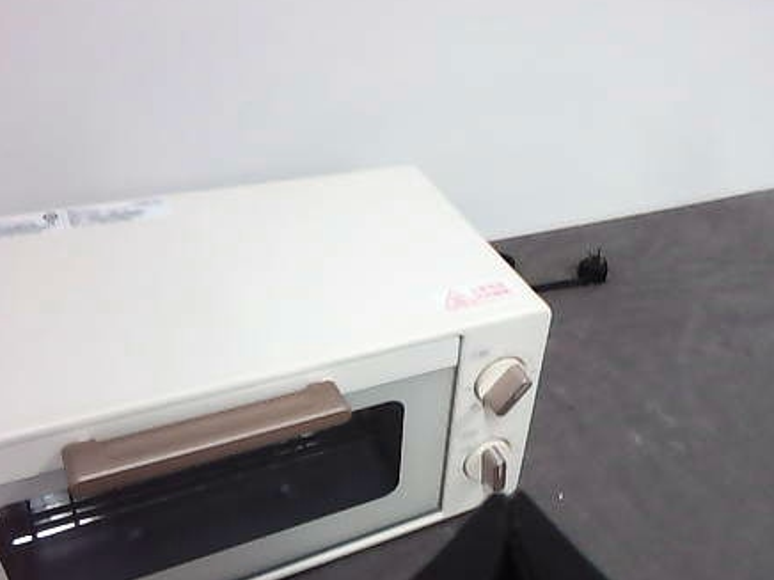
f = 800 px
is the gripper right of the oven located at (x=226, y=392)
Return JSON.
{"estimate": true}

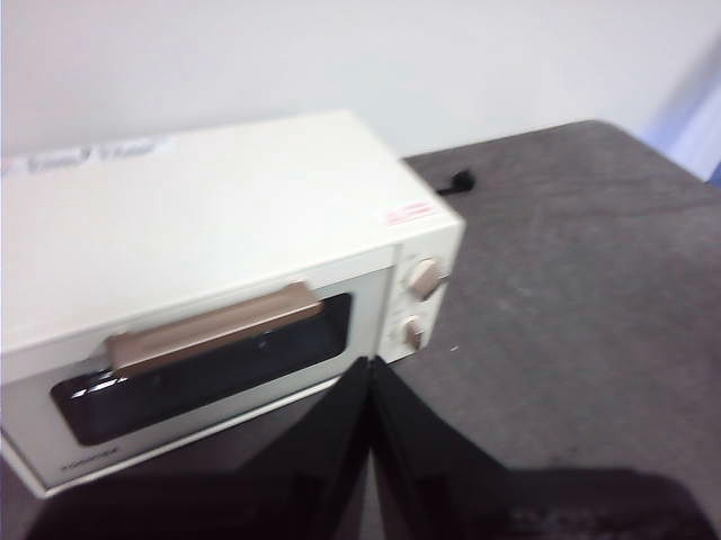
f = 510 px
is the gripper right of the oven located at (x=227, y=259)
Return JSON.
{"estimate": true}

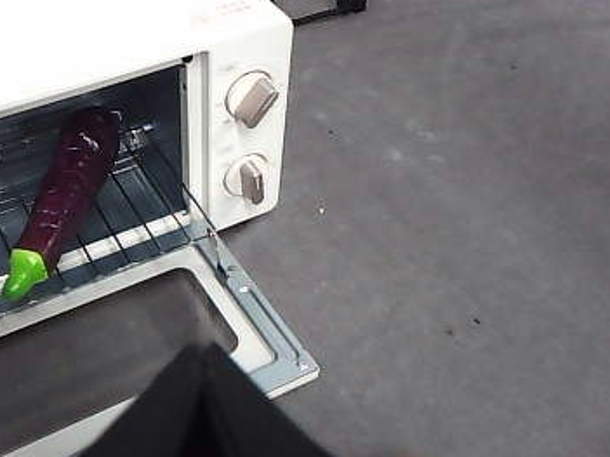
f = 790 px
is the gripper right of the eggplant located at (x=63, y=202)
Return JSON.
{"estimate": true}

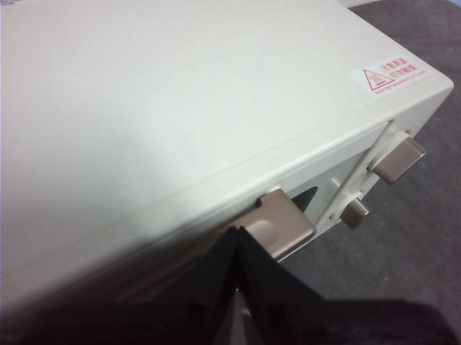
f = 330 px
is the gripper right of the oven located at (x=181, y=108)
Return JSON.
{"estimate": true}

